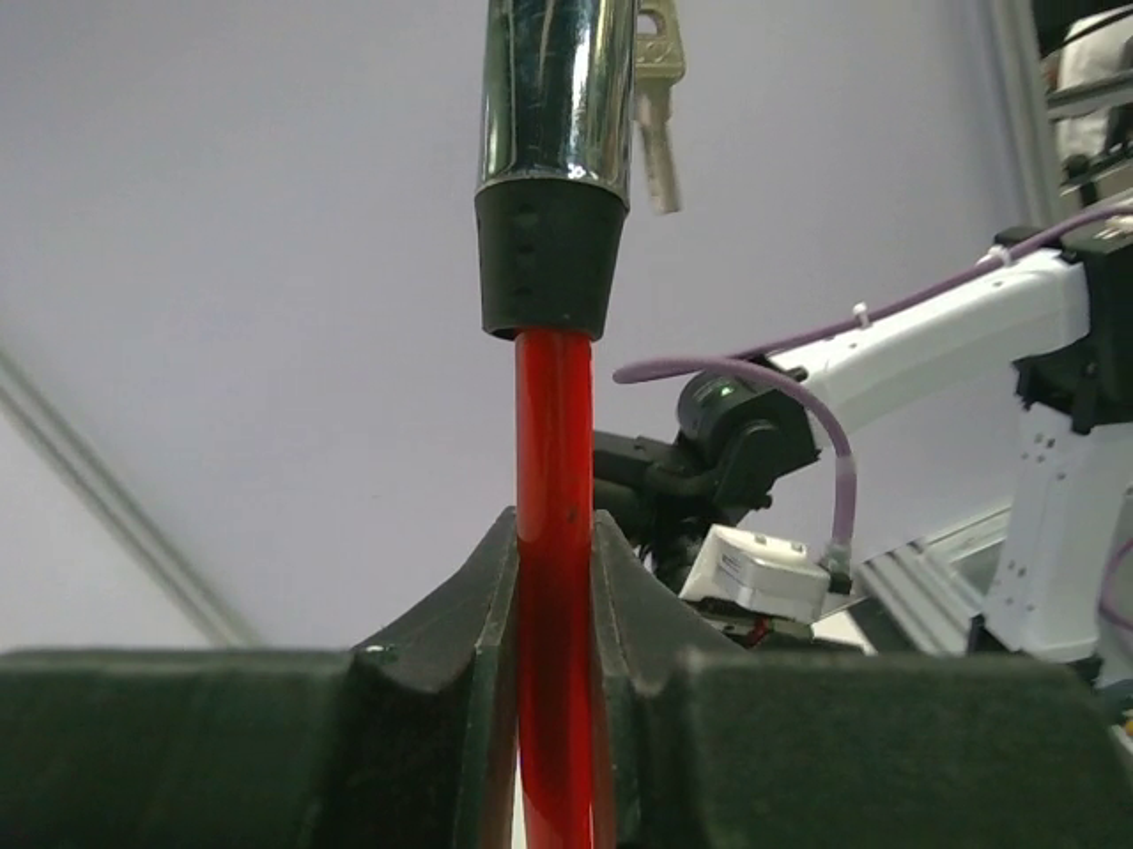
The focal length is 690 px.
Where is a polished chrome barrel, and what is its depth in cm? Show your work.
Position in the image: (560, 53)
Edges: (483, 96), (631, 103)
Apparent span = √((631 − 483)² + (103 − 96)²) = 148 px
True span ≈ 2.2 cm
Depth = focal length × true span ÷ apparent span = 690 × 2.2 ÷ 148 = 10.3 cm
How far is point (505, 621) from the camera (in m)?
0.087
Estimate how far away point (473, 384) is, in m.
0.741
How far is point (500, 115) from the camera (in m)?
0.098
